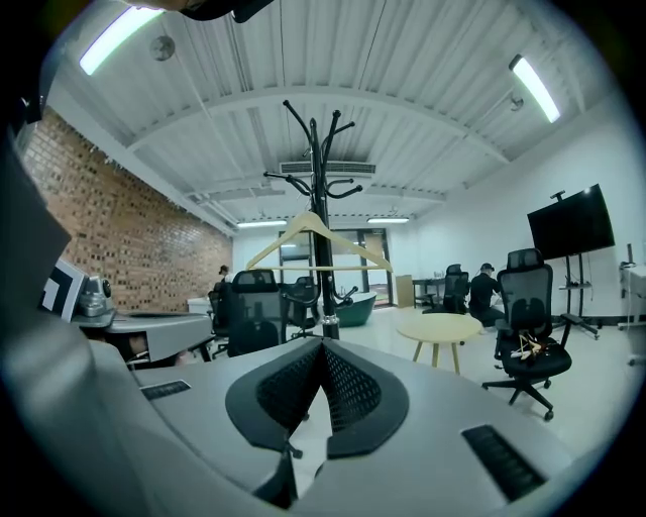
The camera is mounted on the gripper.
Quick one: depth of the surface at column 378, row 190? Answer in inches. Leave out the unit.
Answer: 184.0
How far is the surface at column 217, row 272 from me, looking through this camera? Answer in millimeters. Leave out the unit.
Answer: 5402
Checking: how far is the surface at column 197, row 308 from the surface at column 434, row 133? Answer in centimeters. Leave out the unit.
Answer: 729.9
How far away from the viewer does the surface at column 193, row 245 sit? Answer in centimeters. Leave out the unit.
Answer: 397.7
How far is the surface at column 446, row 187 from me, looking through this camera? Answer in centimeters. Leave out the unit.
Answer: 439.9
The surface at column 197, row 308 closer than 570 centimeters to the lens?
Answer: yep
